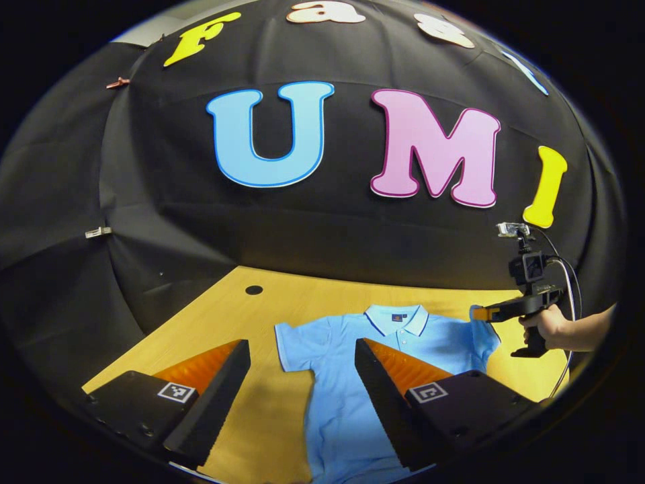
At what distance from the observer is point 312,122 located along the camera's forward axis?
44.6 cm

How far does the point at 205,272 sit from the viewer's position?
70.0cm

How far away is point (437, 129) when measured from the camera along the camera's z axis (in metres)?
0.40

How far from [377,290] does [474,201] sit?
1.324 feet

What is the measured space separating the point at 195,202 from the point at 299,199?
0.34 m

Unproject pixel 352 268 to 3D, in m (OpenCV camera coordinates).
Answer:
(0.090, 0.090, 0.635)

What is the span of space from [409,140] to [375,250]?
0.34 m

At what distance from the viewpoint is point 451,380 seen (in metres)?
0.07

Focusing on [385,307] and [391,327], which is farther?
[385,307]

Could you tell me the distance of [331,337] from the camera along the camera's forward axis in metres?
0.45

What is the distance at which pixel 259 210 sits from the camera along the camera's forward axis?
583mm

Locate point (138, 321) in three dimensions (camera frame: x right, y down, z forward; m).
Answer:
(-0.699, 0.350, 0.545)

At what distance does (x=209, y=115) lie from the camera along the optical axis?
1.484 ft

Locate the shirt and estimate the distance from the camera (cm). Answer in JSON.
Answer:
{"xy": [353, 380], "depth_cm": 30.3}

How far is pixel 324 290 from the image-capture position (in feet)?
2.02

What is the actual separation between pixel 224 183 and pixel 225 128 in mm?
185

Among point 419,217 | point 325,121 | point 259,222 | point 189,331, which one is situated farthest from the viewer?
point 259,222

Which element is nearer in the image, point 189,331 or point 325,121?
point 189,331
